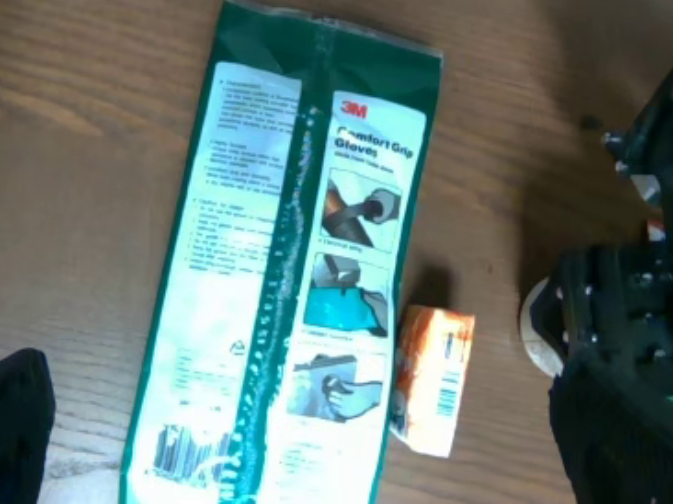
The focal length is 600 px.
<question>Give an estimate of the overall length of the small orange box. Answer in centimeters. Answer in a sentence.</question>
<answer>The estimated length of the small orange box is 7.5 cm.</answer>
